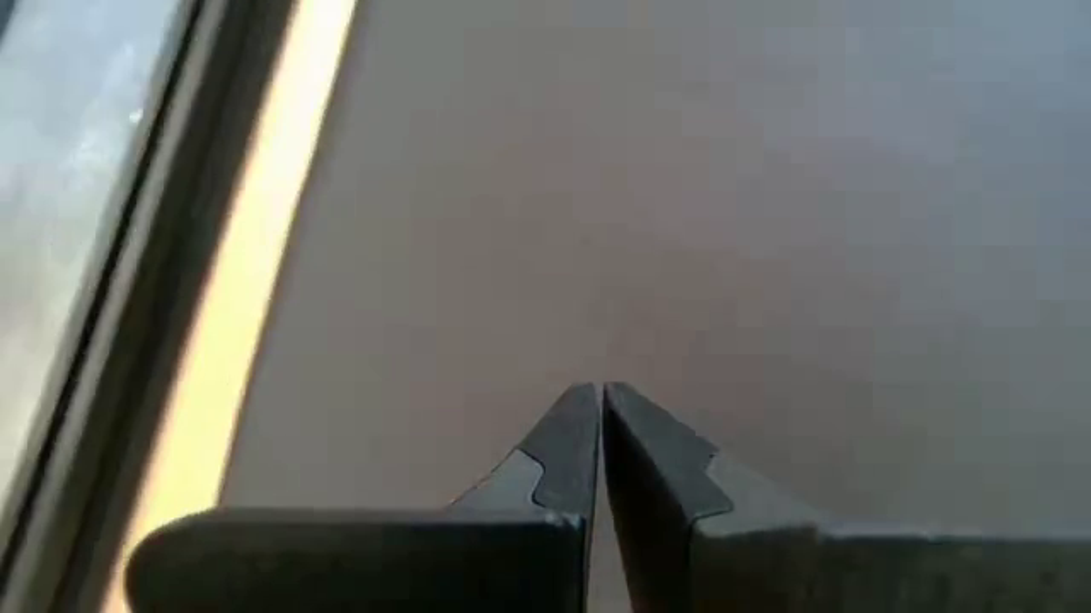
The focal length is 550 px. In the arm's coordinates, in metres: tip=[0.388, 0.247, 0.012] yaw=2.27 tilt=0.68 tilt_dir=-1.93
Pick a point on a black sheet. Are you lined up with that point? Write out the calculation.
Black sheet: at (769, 203)
Going straight down, the gripper lands at: (613, 410)
Offset right in the picture ≈ 0.035 m
Offset up in the picture ≈ 0.041 m
Picture right, in the arm's axes = (cos(yaw), sin(yaw)) = (cos(2.27), sin(2.27)) = (-0.644, 0.765)
Picture up, in the arm's axes = (-sin(yaw), cos(yaw)) = (-0.765, -0.644)
Move = offset right × picture right + offset up × picture up = 0.035 × (-0.644, 0.765) + 0.041 × (-0.765, -0.644) = (-0.054, 0.000) m
Target = tip + move = (0.388, 0.247) + (-0.054, 0.000) = (0.334, 0.247) m
Length of the move = √((-0.054)² + 0.000²) = 0.054 m
Lined up (within 0.02 m)? 0.054 ≥ 0.02, so no
